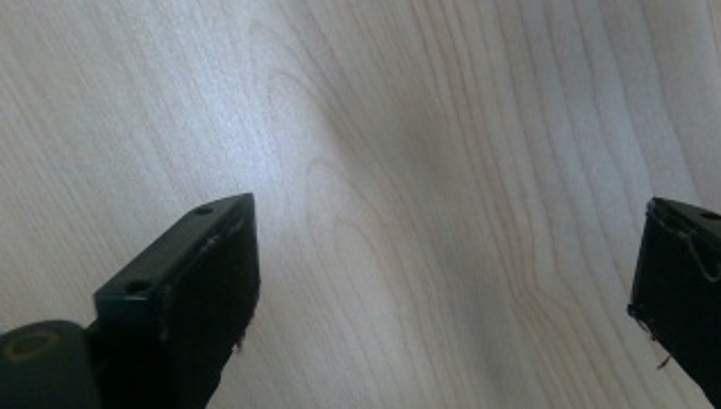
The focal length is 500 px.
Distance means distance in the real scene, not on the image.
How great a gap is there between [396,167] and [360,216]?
2.1cm

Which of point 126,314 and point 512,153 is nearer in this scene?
point 126,314

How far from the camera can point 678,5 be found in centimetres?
14.2

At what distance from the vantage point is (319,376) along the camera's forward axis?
18.1cm

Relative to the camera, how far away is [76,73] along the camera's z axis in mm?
156

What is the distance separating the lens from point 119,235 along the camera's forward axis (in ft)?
0.555

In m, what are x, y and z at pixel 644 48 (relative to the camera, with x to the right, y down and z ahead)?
(0.088, -0.048, 0.146)

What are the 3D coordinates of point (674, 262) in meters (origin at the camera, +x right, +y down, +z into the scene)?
(0.056, 0.010, 0.084)

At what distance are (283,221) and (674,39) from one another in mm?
136

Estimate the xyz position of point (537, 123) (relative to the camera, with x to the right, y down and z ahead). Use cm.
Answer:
(5.7, -2.6, 15.4)

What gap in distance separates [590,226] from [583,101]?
0.042 meters

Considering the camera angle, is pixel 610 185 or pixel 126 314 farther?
pixel 610 185

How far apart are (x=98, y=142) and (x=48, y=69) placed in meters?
0.025

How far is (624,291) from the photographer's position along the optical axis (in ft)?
0.553

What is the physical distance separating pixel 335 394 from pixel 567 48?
0.143 meters

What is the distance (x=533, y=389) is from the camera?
0.593 feet

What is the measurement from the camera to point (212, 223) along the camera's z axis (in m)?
0.086

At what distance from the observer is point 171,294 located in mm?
69

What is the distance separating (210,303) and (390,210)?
91mm

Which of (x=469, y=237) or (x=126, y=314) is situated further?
(x=469, y=237)

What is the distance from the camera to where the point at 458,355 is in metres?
0.178
